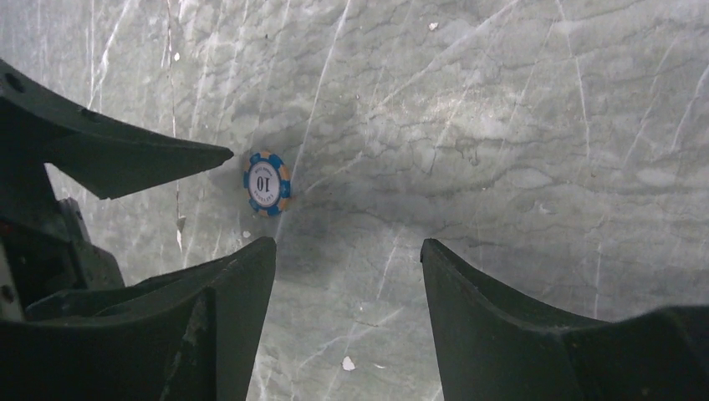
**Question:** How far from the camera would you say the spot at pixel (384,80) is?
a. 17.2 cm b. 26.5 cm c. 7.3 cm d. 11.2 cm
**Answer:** a

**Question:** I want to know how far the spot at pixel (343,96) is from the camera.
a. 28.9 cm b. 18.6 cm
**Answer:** b

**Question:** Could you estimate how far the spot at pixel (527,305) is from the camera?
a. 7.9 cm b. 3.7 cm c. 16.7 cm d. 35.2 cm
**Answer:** a

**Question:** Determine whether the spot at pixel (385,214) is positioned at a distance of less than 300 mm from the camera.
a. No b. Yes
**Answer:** b

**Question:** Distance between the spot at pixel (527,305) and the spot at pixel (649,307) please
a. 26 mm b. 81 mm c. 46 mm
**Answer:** b

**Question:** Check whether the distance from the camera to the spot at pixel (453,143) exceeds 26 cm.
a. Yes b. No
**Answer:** b

